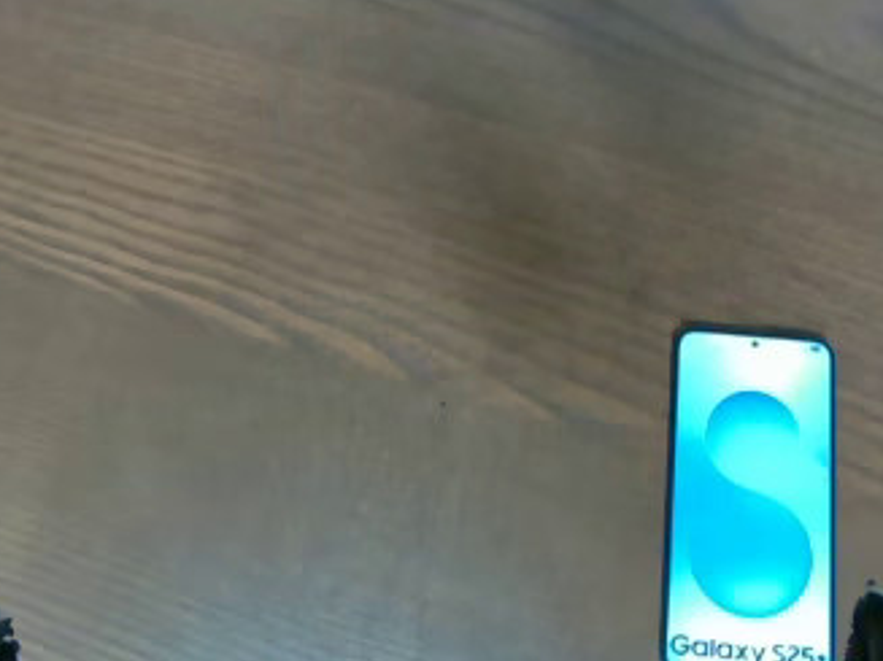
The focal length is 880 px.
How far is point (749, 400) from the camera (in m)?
0.409
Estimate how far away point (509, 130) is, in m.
0.450
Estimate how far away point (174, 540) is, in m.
0.403
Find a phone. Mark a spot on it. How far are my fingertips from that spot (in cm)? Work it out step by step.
Where the fingertips would meet: pixel (429, 658), depth ≈ 9.5 cm
Phone: pixel (746, 605), depth ≈ 38.8 cm
Ahead = object depth - fingertip depth = 38.8 - 9.5 = 29.3 cm
Right of the fingertips ≈ 13.7 cm
Down from the fingertips ≈ 8.0 cm
Straight-line distance = sqrt(ahead^2 + right^2 + down^2) = sqrt(29.3^2 + 13.7^2 + 8.0^2) = 33.3 cm
